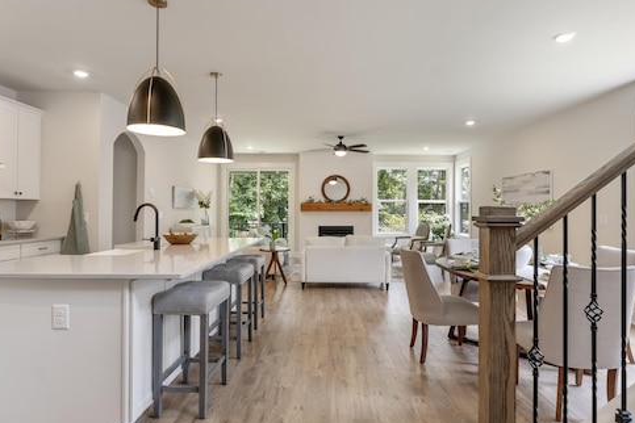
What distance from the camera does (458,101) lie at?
4684 millimetres

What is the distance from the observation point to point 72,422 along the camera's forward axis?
202 centimetres

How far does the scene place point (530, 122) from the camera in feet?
18.9

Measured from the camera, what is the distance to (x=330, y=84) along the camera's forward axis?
409cm

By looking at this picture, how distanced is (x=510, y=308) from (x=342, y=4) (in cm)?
214

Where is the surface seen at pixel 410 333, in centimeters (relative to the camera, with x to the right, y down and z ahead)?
(91, 118, 373)

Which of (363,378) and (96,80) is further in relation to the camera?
(96,80)

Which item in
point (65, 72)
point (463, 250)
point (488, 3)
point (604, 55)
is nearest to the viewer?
point (488, 3)

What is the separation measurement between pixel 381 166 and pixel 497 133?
3.02 metres

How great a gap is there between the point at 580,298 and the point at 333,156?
6.84 m

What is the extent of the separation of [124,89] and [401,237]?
620 cm

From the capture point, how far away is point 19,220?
456cm

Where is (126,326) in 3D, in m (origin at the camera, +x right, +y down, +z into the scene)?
(-0.98, 0.59, 2.01)

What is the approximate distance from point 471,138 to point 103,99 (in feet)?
19.5

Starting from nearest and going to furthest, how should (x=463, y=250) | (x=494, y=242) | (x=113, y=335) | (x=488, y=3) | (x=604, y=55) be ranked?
(x=494, y=242) → (x=113, y=335) → (x=488, y=3) → (x=604, y=55) → (x=463, y=250)

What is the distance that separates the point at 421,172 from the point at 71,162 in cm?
714

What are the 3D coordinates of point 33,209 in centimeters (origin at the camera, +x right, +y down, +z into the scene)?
(-330, -3, 454)

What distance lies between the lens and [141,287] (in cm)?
214

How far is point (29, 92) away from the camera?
4503mm

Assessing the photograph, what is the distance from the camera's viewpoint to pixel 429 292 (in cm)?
284

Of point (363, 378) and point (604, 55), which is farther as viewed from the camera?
point (604, 55)

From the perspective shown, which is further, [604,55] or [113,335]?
[604,55]

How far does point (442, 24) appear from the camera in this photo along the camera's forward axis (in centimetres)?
273
